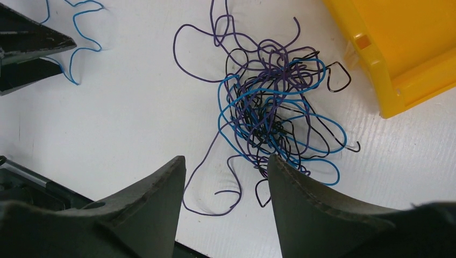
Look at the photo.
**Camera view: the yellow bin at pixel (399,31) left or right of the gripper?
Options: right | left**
right

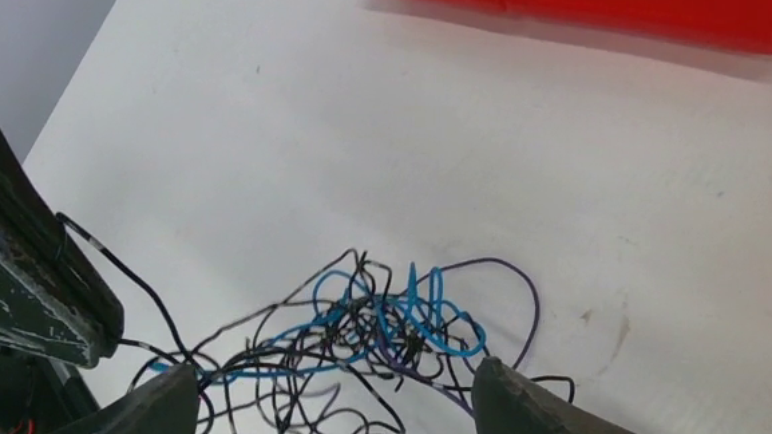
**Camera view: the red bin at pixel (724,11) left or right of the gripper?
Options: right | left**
right

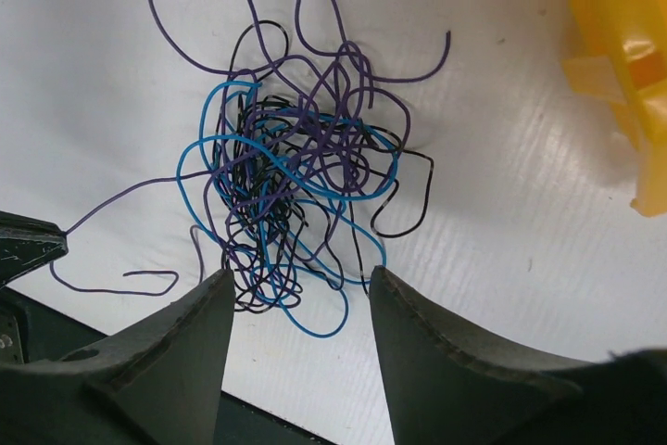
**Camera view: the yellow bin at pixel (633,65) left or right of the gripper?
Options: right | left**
right

